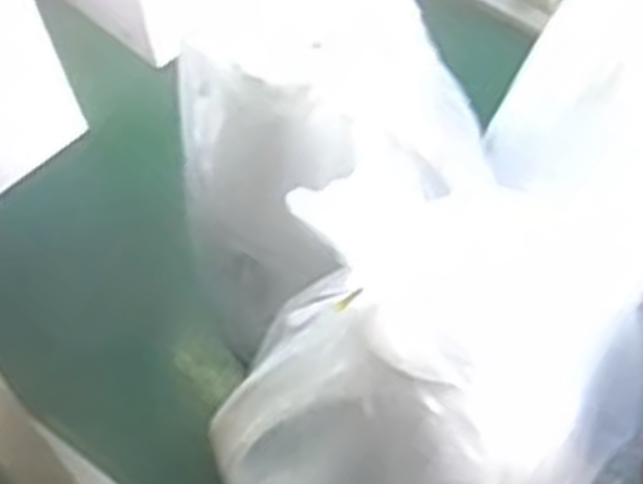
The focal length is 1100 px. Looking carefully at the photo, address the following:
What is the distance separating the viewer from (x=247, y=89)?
0.565 meters

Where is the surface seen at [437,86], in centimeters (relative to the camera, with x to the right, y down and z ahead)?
(6.2, -8.2, 60.0)

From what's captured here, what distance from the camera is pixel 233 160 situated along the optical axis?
0.594 meters

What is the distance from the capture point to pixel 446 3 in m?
0.932

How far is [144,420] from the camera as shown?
1016 millimetres

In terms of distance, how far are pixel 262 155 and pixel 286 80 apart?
46mm

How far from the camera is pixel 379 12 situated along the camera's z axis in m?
0.592

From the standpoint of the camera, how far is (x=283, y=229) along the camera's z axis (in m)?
0.591

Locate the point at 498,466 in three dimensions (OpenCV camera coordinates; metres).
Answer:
(0.081, 0.104, 0.500)

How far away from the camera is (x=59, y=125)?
86.0 cm

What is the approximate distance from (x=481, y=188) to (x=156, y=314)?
0.571 metres

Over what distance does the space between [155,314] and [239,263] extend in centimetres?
42.7

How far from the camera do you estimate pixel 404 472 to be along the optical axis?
51.2 centimetres

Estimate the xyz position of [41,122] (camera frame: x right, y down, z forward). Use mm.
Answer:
(-210, -88, 840)

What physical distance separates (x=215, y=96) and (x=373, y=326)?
176 mm

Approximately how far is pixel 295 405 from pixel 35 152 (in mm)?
444

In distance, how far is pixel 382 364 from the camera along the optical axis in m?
0.475
